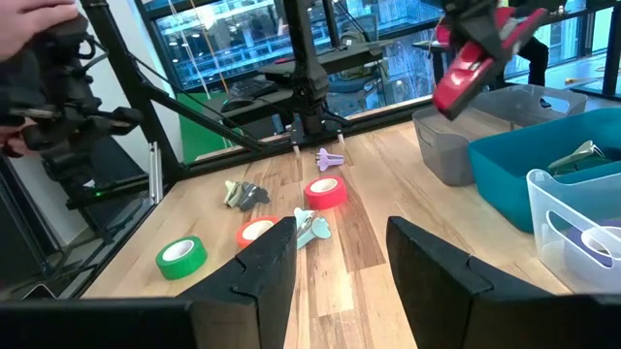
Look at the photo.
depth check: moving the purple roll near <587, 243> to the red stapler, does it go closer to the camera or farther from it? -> farther
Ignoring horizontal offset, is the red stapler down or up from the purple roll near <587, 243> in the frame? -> up
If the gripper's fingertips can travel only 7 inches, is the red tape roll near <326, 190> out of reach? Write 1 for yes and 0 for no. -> 1
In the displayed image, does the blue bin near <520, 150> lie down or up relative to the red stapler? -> down
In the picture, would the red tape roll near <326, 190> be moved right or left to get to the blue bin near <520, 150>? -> right
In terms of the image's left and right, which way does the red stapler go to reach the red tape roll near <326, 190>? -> left
